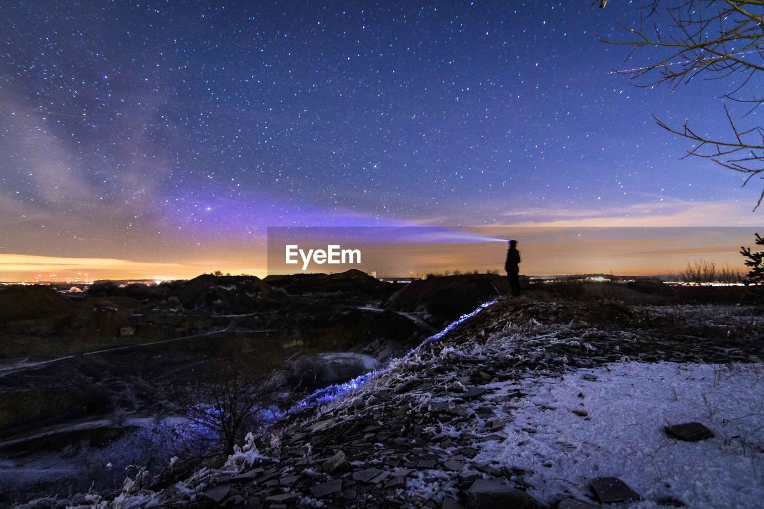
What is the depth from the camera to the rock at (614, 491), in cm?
246.5
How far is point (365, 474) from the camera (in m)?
2.99
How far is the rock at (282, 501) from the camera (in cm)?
265.4
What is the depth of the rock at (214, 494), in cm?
278.9
